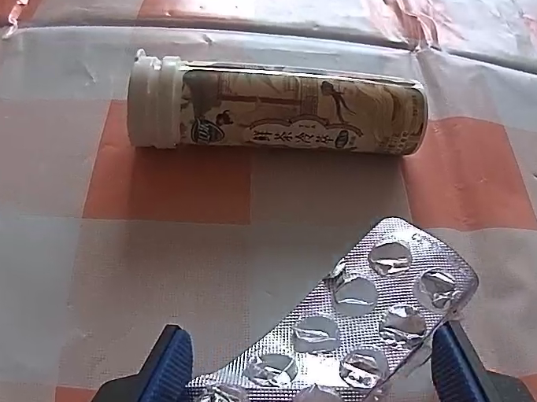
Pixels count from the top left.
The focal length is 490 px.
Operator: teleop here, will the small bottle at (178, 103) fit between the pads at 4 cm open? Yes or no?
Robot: Yes.
